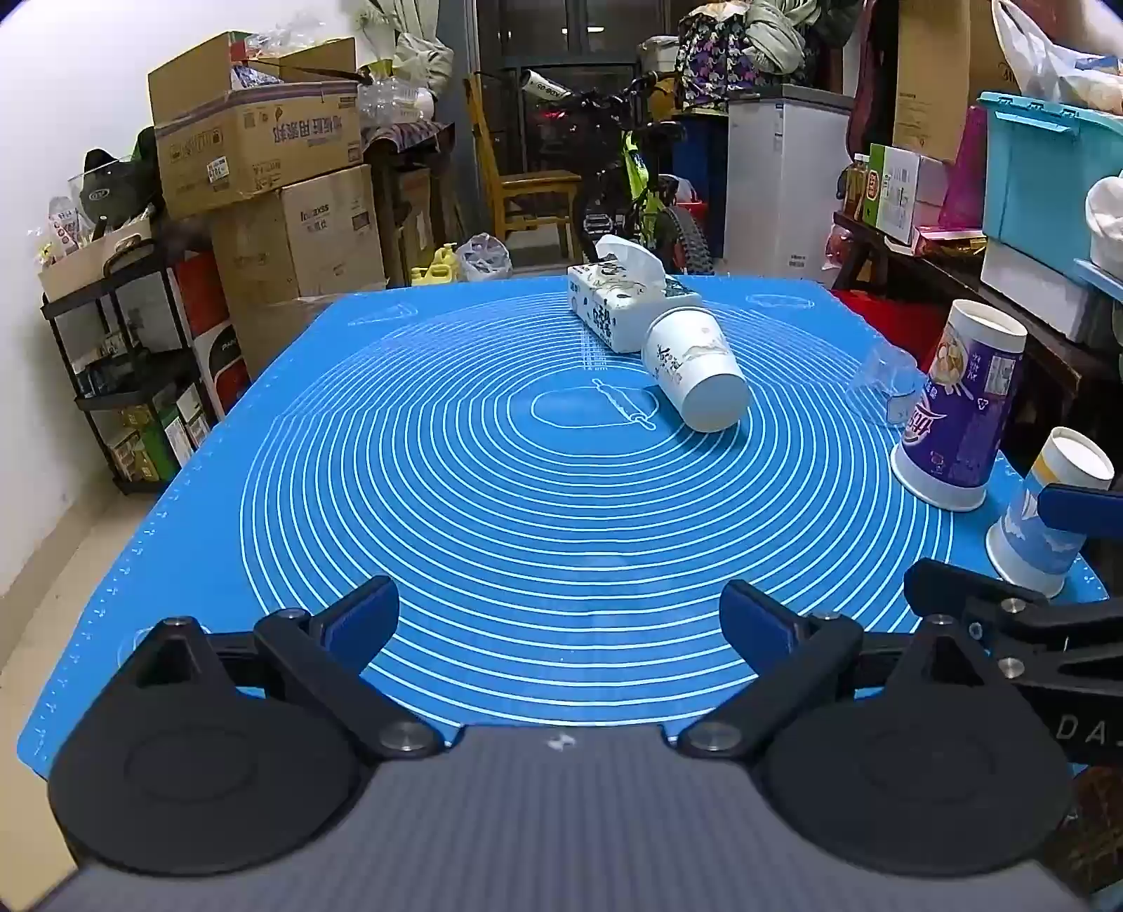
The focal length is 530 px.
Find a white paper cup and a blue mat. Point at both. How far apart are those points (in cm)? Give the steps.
White paper cup: pixel (694, 371), depth ~ 33.7 cm
Blue mat: pixel (490, 506), depth ~ 31.1 cm
Difference in the image plane ~ 15.6 cm
Depth difference = 33.7 - 31.1 = 2.6 cm
Distance = sqrt(difference in the image plane**2 + depth difference**2) = sqrt(15.6**2 + 2.6**2) = 15.8 cm
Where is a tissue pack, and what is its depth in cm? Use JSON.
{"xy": [624, 301], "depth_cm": 44.5}
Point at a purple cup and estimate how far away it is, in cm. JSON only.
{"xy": [962, 407], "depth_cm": 25.1}
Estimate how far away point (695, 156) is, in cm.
203.8
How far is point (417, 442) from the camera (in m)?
0.370
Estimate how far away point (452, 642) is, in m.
0.232
